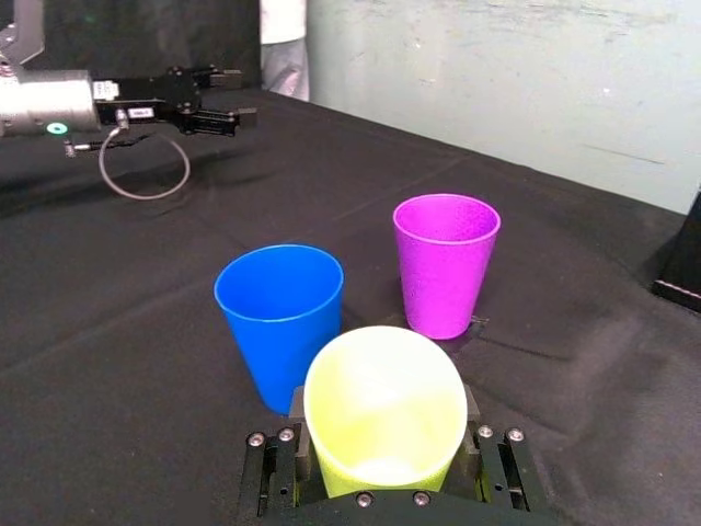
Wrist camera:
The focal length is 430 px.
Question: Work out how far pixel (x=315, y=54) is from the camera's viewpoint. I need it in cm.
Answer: Depth: 115.3 centimetres.

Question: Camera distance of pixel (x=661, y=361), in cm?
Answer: Looks like 26.8 centimetres.

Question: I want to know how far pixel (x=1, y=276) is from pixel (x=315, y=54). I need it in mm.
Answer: Roughly 1001 millimetres.

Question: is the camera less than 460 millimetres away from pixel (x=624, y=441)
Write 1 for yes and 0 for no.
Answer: 1

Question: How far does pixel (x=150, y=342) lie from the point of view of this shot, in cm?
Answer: It's roughly 29.7 centimetres from the lens.

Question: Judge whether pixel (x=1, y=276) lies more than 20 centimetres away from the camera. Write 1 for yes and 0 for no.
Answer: 1

